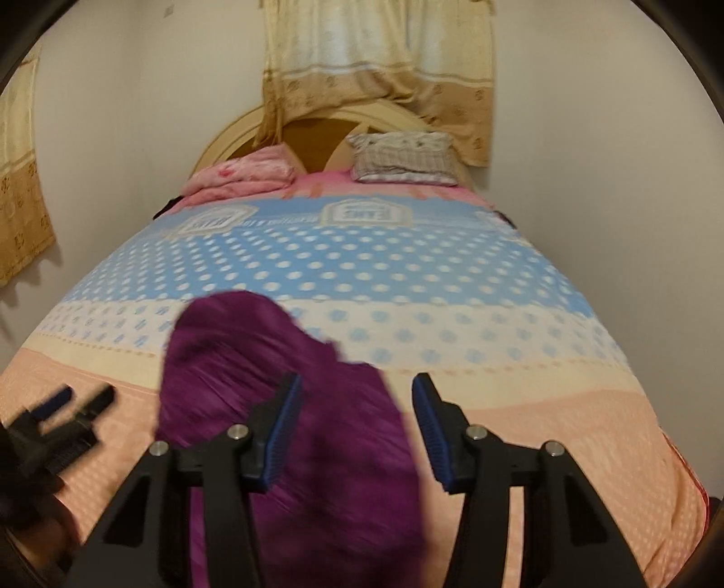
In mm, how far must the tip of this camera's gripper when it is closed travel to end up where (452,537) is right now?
208

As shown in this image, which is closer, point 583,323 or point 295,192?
point 583,323

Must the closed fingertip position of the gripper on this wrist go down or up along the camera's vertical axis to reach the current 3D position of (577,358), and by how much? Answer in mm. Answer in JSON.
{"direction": "down", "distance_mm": 49}

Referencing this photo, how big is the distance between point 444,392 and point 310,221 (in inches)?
25.92

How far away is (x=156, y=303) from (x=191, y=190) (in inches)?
37.39

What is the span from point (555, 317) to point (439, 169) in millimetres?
1123

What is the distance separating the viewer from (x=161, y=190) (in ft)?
5.19

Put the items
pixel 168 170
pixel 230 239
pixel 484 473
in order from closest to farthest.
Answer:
pixel 484 473
pixel 230 239
pixel 168 170

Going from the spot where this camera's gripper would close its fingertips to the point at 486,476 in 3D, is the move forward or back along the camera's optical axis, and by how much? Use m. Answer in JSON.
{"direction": "back", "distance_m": 0.074}

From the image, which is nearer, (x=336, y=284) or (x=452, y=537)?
(x=452, y=537)

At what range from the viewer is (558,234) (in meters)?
1.36

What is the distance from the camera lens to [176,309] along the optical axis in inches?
18.54

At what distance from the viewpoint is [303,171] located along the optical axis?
1.52 metres

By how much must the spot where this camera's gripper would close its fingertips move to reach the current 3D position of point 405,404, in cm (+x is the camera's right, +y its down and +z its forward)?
(6.3, 8.0, 19.2)

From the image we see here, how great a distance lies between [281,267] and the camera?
0.59 meters

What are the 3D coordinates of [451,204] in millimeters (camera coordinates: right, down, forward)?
(390, -415, 997)

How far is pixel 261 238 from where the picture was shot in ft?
2.39

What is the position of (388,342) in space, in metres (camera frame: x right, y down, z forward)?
(0.052, 0.051, 0.413)

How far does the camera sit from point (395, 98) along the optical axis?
1232mm

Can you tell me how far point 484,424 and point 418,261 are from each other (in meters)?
0.41

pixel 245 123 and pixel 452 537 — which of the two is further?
pixel 245 123

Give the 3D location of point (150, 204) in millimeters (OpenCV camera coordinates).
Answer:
(-1595, -822, 1635)

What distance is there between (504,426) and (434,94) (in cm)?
173.4

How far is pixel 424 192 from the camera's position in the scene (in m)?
1.14

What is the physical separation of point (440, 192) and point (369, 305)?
3.008 feet

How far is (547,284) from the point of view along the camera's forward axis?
0.54 m

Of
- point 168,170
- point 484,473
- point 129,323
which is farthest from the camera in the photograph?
point 168,170
